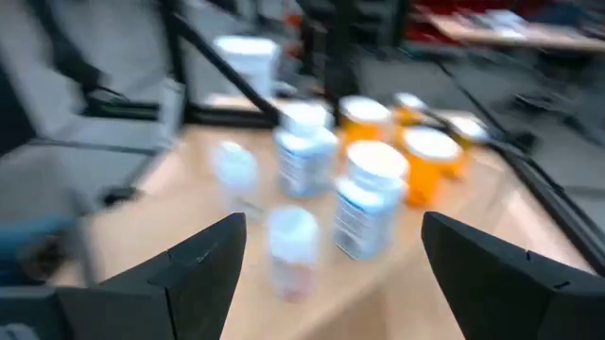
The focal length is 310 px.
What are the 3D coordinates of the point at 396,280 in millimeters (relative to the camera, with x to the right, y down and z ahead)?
(121, 143, 395)

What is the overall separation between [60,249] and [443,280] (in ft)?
1.516

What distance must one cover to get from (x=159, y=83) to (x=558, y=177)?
3.447 metres

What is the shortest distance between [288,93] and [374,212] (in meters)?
2.714

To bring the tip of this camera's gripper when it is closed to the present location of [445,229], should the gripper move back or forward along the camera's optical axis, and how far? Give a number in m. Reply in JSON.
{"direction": "back", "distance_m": 0.019}

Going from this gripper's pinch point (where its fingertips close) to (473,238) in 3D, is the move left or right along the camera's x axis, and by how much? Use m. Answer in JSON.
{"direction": "right", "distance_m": 0.034}

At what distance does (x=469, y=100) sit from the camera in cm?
313.9

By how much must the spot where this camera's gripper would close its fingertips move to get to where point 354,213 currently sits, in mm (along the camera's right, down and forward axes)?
(27, 12, 112)

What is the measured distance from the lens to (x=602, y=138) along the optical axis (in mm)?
2483

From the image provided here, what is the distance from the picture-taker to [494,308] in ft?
0.232

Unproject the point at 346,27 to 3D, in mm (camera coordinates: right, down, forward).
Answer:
(82, -274, 579)

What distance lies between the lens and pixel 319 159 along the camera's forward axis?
28.4 cm

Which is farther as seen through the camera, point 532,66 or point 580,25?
point 532,66

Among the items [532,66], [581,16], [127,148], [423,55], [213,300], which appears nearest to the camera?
[213,300]

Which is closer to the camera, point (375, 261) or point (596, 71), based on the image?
point (375, 261)

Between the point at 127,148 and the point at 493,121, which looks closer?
the point at 127,148

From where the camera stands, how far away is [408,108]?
14.40 inches

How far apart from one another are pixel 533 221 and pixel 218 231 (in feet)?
1.895

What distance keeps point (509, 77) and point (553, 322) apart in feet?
15.155

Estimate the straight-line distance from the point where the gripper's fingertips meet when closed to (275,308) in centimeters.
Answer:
12.5

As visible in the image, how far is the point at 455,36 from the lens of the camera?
2.240 m

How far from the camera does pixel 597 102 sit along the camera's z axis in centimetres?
260.5

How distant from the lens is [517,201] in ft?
1.755

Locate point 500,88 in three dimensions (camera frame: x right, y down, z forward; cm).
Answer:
(224.1, -94.8, 343.3)

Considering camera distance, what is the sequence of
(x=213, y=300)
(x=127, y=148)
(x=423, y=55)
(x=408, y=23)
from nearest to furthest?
(x=213, y=300) → (x=127, y=148) → (x=408, y=23) → (x=423, y=55)

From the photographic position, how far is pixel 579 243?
449 mm
